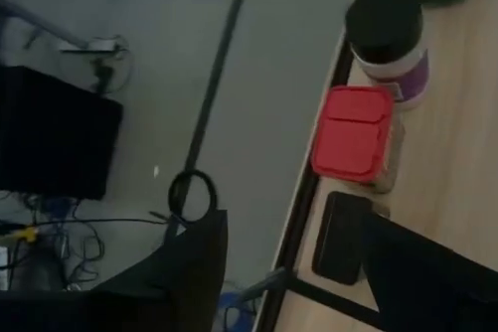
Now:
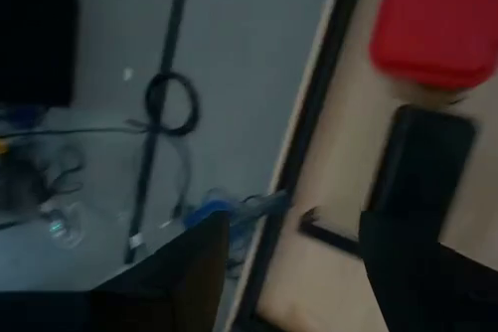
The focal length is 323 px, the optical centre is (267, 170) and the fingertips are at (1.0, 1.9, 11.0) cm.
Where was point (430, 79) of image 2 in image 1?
[346, 177]
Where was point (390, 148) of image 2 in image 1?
[324, 221]
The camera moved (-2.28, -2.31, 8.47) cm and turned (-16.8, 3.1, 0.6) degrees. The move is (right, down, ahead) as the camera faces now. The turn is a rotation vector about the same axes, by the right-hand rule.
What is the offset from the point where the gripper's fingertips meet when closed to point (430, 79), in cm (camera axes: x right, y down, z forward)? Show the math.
In image 1: (346, 177)
Lens distortion: small
Corrected for the turn = (346, 177) rotated by (16.8, -3.1, -0.6) degrees = (330, 80)
Disparity in x = 330 - 430 = -100 px
Pixels from centre = 330 - 267 = 63 px
Depth = (focal length · move right - pixels from centre · move ahead) / disparity = (323 · (-2.28) - 63 · 8.47) / (-100) = (-736.44 - 533.61) / (-100) = -1270.05 / (-100) = 12.7 cm
Right of the camera = (x - centre x) · depth / focal length = (430 - 267) · 12.7 / 323 = 6.4 cm
Down from the camera = (y - centre y) · depth / focal length = (79 - 170) · 12.7 / 323 = -3.6 cm
Offset = (right, down, depth) - fingertips = (6.4, -3.6, 12.7) - (1.0, 1.9, 11.0) = (5.4, -5.5, 1.7) cm
Between the fingers? no
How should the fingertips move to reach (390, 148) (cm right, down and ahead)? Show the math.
In image 1: (324, 221)
Lens distortion: small
Corrected for the turn = (324, 221) rotated by (16.8, -3.1, -0.6) degrees = (306, 125)
Disparity in x = 306 - 390 = -84 px
Pixels from centre = 306 - 267 = 39 px
Depth = (focal length · move right - pixels from centre · move ahead) / disparity = (323 · (-2.28) - 39 · 8.47) / (-84) = (-736.44 - 330.33) / (-84) = -1066.77 / (-84) = 12.7 cm
Right of the camera = (x - centre x) · depth / focal length = (390 - 267) · 12.7 / 323 = 4.8 cm
Down from the camera = (y - centre y) · depth / focal length = (148 - 170) · 12.7 / 323 = -0.9 cm
Offset = (right, down, depth) - fingertips = (4.8, -0.9, 12.7) - (1.0, 1.9, 11.0) = (3.8, -2.8, 1.7) cm
Between the fingers? no
